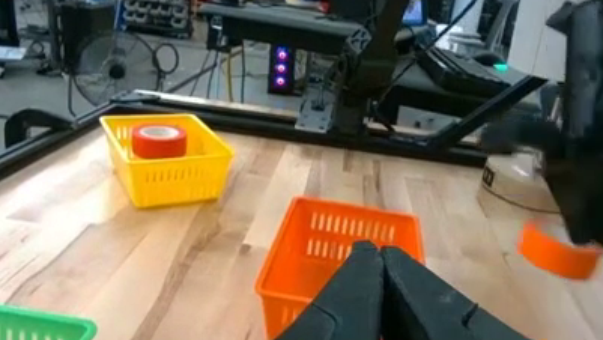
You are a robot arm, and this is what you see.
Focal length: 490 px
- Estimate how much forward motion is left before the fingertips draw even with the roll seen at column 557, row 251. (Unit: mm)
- 270 mm.
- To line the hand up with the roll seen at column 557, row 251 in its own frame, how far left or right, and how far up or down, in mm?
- Right 177 mm / down 142 mm.
